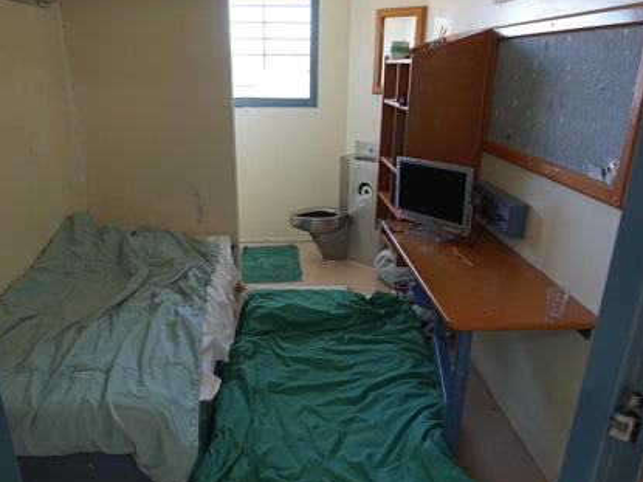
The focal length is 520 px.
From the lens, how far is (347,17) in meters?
4.19

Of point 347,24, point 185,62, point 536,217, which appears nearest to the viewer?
point 536,217

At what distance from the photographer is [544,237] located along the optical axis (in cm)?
213

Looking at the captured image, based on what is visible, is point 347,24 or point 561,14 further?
point 347,24

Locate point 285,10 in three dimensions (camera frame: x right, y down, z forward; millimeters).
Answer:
(-295, -1849, 4210)

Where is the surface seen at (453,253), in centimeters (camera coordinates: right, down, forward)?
(60, 6, 242)

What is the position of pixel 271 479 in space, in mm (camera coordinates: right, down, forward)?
(-178, 843, 1797)

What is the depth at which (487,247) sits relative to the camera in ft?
8.12

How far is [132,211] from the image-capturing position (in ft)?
10.6

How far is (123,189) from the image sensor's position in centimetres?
319

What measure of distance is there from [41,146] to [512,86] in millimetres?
2276

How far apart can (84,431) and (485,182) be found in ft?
6.98

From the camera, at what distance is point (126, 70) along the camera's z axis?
3.01m

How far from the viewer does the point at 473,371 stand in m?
2.80

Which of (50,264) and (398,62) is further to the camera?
(398,62)

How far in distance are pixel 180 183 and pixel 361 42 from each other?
1930 millimetres

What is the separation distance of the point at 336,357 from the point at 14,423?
1420 mm

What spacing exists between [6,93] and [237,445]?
1.80 meters

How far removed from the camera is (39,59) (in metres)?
2.57

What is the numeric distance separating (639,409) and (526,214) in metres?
1.75

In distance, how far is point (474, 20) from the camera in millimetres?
2805

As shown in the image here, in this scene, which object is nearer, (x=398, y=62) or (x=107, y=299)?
(x=107, y=299)

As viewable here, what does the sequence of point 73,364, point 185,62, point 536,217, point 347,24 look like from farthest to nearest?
point 347,24 → point 185,62 → point 536,217 → point 73,364
